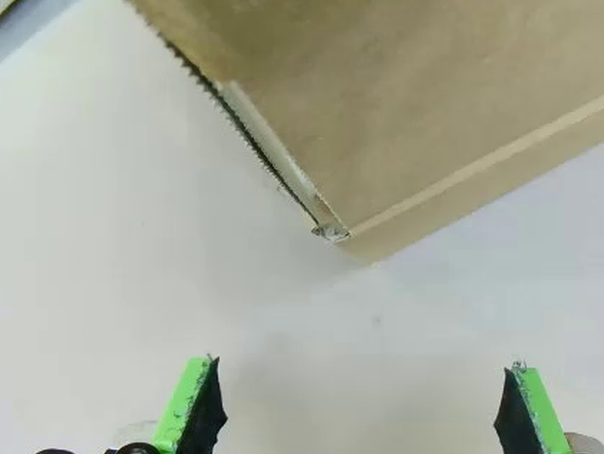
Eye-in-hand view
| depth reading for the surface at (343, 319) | 24.0 cm |
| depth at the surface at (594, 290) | 21.8 cm |
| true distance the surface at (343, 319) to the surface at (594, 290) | 12.1 cm |
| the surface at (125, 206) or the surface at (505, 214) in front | The surface at (505, 214) |
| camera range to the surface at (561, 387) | 21.4 cm |
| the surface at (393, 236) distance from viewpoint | 21.4 cm |
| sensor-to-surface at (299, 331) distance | 24.4 cm |
